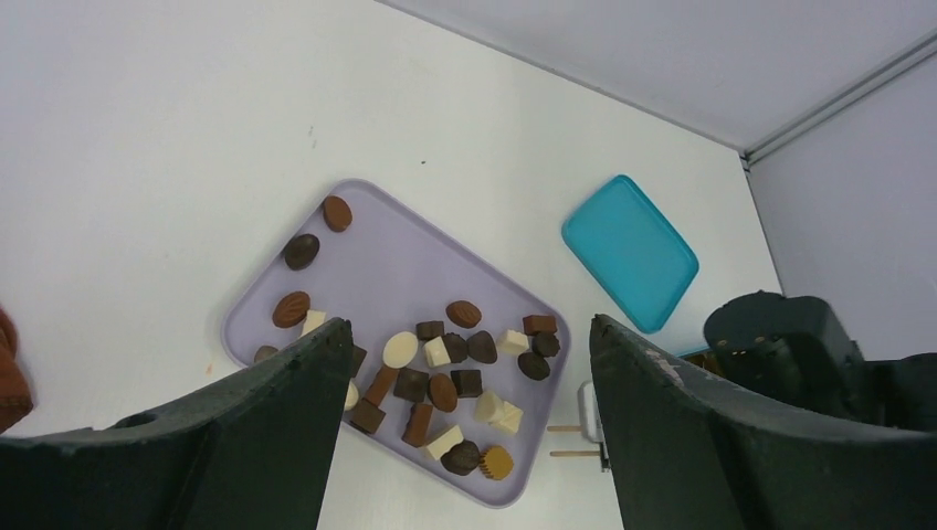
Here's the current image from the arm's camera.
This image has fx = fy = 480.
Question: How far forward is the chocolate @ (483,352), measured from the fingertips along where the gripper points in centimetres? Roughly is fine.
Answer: 15 cm ahead.

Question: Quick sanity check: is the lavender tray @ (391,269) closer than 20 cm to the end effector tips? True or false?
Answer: false

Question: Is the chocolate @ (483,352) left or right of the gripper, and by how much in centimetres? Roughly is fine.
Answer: Looks like 1 cm right.

